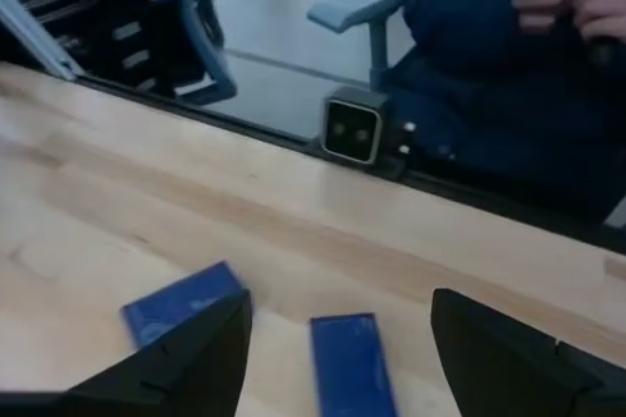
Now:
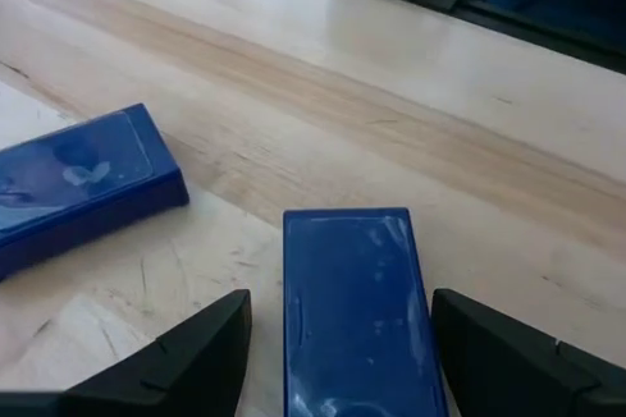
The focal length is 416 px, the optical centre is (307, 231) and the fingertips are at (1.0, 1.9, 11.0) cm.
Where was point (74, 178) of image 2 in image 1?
[196, 306]
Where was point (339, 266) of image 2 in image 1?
[340, 346]
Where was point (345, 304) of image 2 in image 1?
[344, 364]
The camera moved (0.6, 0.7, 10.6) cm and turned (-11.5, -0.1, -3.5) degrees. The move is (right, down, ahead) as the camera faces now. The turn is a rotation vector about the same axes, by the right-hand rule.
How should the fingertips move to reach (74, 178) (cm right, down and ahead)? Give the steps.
Same point in image 1: (196, 306)
Lens distortion: small
With the camera's turn undone = (196, 306) rotated by (11.5, 0.1, 3.5) degrees = (197, 215)
Parallax in x = 197 − 74 = 123 px
Pixels from centre = 197 − 307 = -110 px
Depth = (focal length × move right − pixels from centre × move ahead) ÷ parallax = (416 × 0.6 − (-110) × 10.6) ÷ 123 = (249.6 − (-1166)) ÷ 123 = 1415.6 ÷ 123 = 11.5 cm
Right of the camera = (x − centre x) × depth ÷ focal length = (74 − 307) × 11.5 ÷ 416 = -6.4 cm
Down from the camera = (y − centre y) × depth ÷ focal length = (178 − 231) × 11.5 ÷ 416 = -1.5 cm
Offset = (right, down, depth) − fingertips = (-6.4, -1.5, 11.5) − (1.0, 1.9, 11.0) = (-7.4, -3.4, 0.5) cm
Between the fingers? no
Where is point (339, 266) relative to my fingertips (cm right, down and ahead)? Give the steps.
Same point in image 1: (340, 346)
Lens distortion: small
With the camera's turn undone = (340, 346) rotated by (11.5, 0.1, 3.5) degrees = (335, 262)
Parallax in x = 335 − 339 = -4 px, too small to triangulate
Depth ≈ 10.1 cm
Right of the camera = (x − centre x) × depth ÷ focal length = (339 − 307) × 10.1 ÷ 416 = 0.8 cm
Down from the camera = (y − centre y) × depth ÷ focal length = (266 − 231) × 10.1 ÷ 416 = 0.8 cm
Offset = (right, down, depth) − fingertips = (0.8, 0.8, 10.1) − (1.0, 1.9, 11.0) = (-0.2, -1.1, -0.9) cm
Between the fingers? maybe
